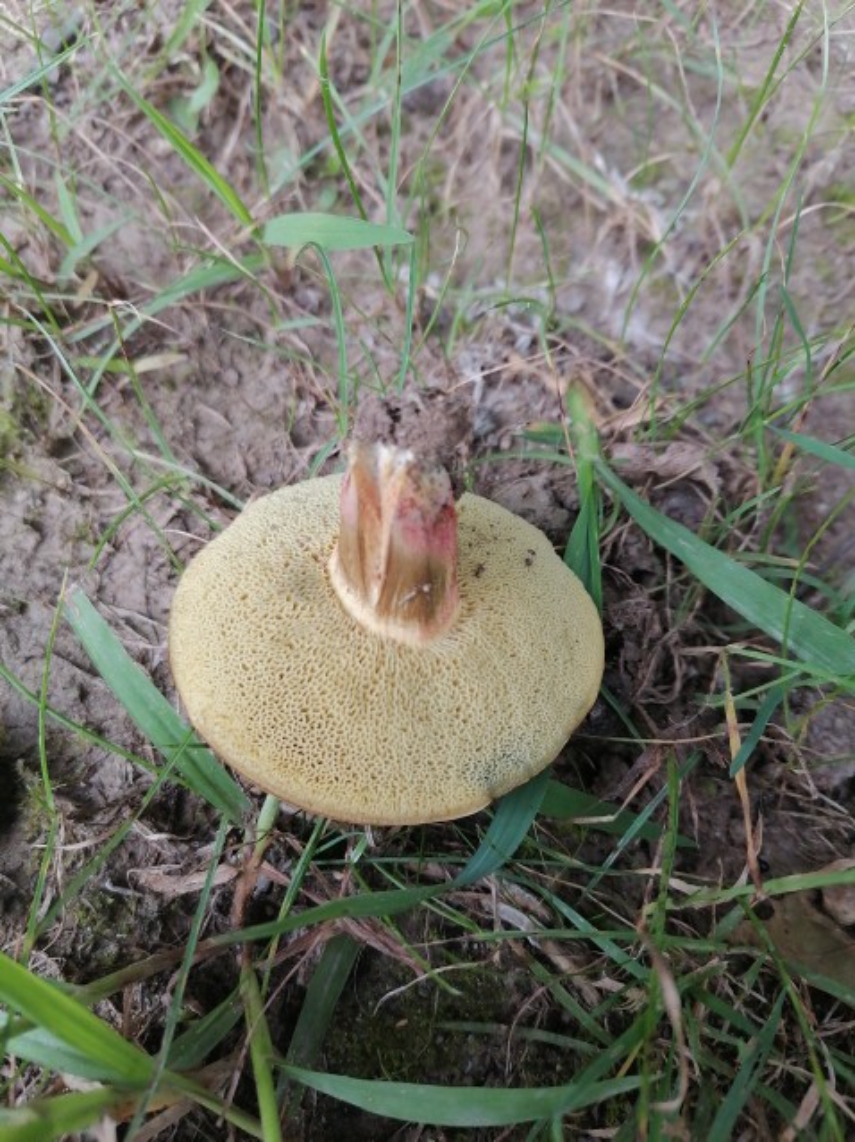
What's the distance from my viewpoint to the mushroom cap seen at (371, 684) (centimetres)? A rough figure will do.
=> 16 cm
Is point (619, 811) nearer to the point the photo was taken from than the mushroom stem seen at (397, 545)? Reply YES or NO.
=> NO
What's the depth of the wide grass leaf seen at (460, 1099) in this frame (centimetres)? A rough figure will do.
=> 16 cm
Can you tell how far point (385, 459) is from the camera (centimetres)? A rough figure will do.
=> 16 cm
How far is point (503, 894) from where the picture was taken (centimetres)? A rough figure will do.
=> 19 cm
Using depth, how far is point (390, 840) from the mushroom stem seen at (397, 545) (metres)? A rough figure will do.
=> 0.07 m
